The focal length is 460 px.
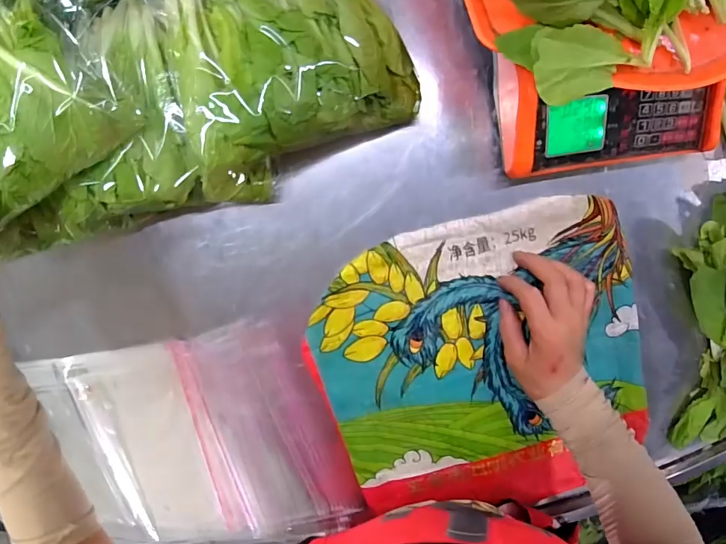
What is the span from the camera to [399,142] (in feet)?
1.333

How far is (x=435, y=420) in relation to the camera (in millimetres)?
443

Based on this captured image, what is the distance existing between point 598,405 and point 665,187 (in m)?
0.220

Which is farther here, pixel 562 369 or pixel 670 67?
pixel 562 369

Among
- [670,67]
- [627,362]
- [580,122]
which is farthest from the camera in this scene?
[627,362]

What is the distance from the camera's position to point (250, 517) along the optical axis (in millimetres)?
464

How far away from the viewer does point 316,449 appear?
454 mm

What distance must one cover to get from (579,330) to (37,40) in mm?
507

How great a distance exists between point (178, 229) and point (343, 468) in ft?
0.986

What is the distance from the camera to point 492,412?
17.43 inches

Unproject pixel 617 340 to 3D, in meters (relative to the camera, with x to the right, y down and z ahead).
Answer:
(0.264, 0.067, 0.417)

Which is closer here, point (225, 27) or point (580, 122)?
point (225, 27)

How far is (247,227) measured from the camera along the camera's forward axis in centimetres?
42.3

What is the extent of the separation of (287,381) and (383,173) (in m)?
0.219

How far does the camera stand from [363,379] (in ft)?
1.445

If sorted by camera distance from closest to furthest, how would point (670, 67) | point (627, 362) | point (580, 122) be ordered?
1. point (670, 67)
2. point (580, 122)
3. point (627, 362)

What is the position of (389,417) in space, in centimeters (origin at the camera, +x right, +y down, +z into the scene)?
(2.9, 14.5, 44.7)

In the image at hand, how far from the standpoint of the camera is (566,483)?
440mm

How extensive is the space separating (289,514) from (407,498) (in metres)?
0.134

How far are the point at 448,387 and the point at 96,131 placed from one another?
38.4 cm

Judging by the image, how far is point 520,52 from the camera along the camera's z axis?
0.879 ft

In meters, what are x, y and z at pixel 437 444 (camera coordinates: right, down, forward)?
(0.081, 0.175, 0.448)

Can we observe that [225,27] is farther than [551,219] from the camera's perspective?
No
